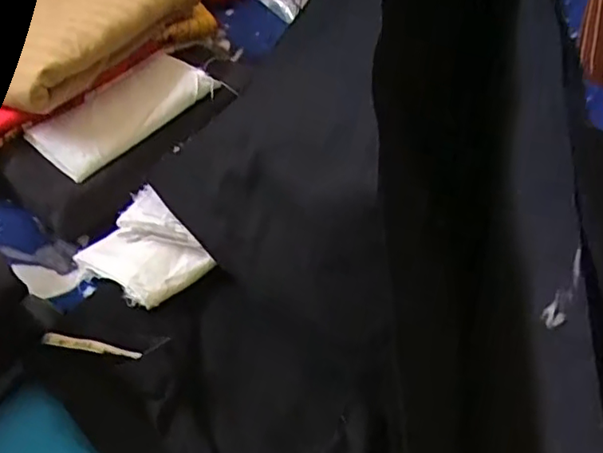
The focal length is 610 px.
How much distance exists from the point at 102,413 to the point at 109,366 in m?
0.033

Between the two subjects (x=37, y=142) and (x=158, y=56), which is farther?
(x=158, y=56)

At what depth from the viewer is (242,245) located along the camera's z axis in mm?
446

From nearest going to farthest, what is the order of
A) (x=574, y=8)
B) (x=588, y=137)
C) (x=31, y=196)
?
1. (x=31, y=196)
2. (x=588, y=137)
3. (x=574, y=8)

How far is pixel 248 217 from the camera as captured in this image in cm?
43.3

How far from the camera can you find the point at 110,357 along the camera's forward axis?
44.3 cm

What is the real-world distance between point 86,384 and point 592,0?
0.651 m

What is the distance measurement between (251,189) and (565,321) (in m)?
0.309

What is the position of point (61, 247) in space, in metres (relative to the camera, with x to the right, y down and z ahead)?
(-0.232, 0.020, 0.587)

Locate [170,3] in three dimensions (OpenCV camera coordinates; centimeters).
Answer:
(-14.8, -25.1, 68.4)

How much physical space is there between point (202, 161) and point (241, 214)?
74mm

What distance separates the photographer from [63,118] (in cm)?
63.6

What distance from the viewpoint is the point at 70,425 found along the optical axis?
0.429 meters

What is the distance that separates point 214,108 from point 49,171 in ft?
0.596

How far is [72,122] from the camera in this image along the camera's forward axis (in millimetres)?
637

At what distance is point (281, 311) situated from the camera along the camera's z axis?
0.438 m

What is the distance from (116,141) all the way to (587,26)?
22.13 inches

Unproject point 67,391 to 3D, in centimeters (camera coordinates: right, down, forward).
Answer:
(-16.9, 11.9, 43.7)

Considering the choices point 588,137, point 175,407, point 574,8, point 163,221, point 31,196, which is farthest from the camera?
point 574,8

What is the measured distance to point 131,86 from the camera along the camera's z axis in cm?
67.8

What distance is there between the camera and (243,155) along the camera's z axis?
432 mm

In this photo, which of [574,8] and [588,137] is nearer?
[588,137]

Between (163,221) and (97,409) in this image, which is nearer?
(97,409)
